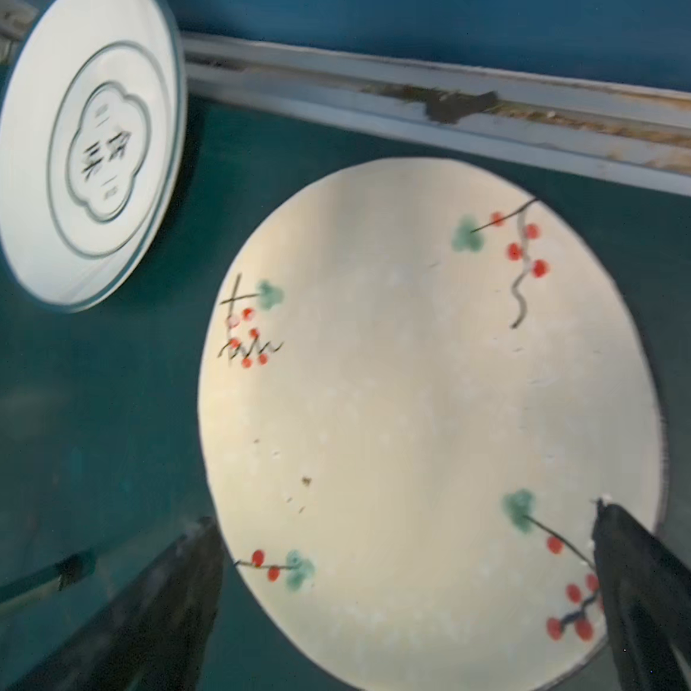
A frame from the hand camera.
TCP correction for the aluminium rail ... right by 69 mm and up by 73 mm
